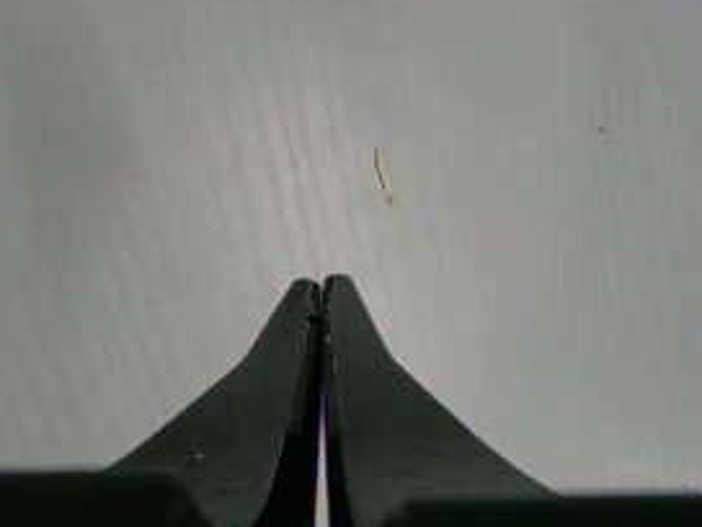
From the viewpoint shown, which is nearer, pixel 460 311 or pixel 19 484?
pixel 19 484

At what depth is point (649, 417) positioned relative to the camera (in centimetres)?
26.3

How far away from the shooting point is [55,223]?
7.77 inches

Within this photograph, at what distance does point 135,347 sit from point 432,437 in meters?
0.134

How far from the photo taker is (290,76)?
0.204 metres

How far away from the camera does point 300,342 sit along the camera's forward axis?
0.113 meters

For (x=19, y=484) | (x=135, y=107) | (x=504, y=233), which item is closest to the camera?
(x=19, y=484)

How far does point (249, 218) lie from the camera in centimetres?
21.0

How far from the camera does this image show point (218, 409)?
9.3 cm

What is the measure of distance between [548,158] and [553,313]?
3.9 centimetres

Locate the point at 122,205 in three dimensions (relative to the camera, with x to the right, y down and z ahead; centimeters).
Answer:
(-4.5, -1.2, 20.1)

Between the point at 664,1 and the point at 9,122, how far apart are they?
148mm

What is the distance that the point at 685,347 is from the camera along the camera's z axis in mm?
260

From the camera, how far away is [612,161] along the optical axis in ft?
0.773

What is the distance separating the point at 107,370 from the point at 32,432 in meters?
0.020

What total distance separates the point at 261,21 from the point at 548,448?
0.423 ft

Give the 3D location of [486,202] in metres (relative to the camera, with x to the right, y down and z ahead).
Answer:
(0.032, -0.015, 0.228)

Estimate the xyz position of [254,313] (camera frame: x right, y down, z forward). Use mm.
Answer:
(-20, 10, 217)

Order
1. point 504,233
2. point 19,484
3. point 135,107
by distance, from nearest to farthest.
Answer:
point 19,484, point 135,107, point 504,233

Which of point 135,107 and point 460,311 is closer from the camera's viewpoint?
point 135,107

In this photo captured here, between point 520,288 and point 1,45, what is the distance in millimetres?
128

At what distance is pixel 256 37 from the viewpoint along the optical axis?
0.199 m
